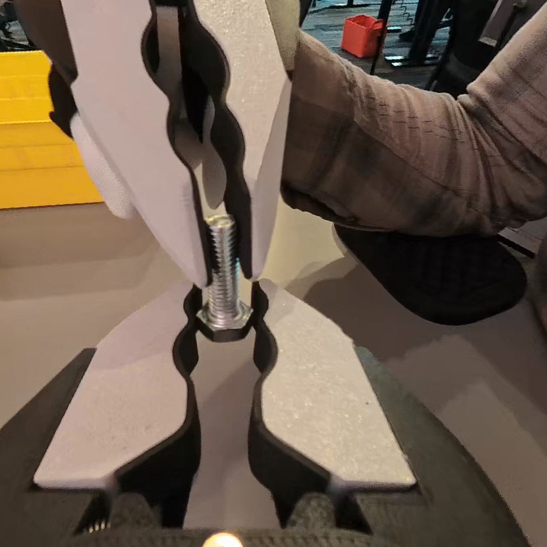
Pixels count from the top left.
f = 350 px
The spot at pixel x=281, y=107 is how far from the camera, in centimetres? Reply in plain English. That's 11.3 centimetres.
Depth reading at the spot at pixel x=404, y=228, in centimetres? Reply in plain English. The spot at pixel x=404, y=228 sits about 34.2 centimetres away.
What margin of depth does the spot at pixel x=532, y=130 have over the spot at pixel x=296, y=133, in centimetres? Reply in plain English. The gap is 5.2 centimetres.
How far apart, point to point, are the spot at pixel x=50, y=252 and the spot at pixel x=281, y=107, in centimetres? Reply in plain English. Best guess: 33.9 centimetres.
